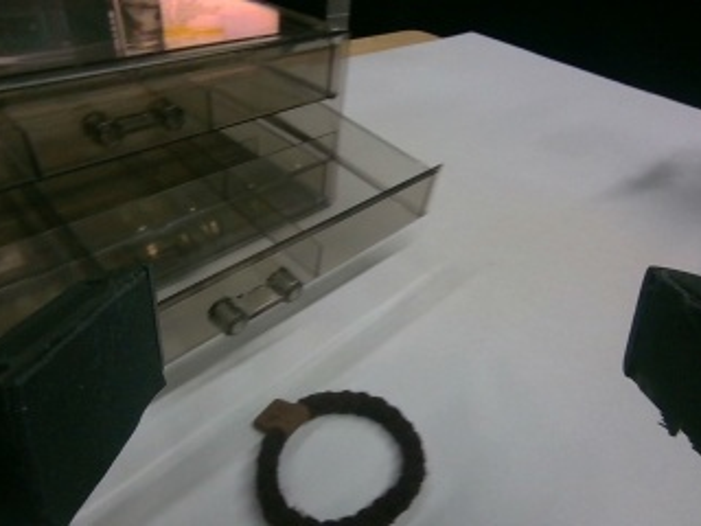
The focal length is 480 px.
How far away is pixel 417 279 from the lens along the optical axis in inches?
10.11

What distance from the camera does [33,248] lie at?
0.577 ft

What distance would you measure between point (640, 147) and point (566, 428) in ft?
1.11

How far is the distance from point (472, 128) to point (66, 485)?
41.5 cm

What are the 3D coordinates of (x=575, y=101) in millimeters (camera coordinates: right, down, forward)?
(238, -171, 503)

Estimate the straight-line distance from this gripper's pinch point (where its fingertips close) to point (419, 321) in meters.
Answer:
0.12

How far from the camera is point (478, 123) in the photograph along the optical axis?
42.7 centimetres

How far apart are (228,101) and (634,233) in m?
0.27

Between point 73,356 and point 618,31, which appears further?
point 618,31

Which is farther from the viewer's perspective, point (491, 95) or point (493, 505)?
point (491, 95)

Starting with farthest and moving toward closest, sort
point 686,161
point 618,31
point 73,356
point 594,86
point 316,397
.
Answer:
point 618,31
point 594,86
point 686,161
point 316,397
point 73,356

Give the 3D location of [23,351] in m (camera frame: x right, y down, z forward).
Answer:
(-0.041, 0.011, 0.059)

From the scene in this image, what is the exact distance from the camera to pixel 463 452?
0.18m

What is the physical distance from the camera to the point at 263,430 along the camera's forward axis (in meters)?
0.18

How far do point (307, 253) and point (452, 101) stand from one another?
1.101ft

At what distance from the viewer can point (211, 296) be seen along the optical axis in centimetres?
15.6

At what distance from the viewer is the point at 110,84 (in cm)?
16.6

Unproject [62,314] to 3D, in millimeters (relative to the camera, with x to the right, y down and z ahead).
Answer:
(-41, 7, 67)

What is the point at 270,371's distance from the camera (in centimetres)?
20.1

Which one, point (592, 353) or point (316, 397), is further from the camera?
point (592, 353)

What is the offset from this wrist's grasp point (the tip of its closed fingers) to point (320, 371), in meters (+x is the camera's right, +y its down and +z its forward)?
(-0.022, 0.040, 0.091)

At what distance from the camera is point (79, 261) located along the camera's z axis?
189 millimetres

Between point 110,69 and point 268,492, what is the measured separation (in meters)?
0.16

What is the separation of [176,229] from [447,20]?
1.14m

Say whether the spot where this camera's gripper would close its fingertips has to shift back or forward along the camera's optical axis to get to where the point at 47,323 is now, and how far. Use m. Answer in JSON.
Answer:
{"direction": "back", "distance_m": 0.047}

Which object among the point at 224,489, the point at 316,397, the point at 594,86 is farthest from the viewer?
the point at 594,86

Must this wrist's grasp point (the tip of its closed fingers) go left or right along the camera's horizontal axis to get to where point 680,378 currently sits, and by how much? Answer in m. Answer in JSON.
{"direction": "right", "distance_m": 0.041}
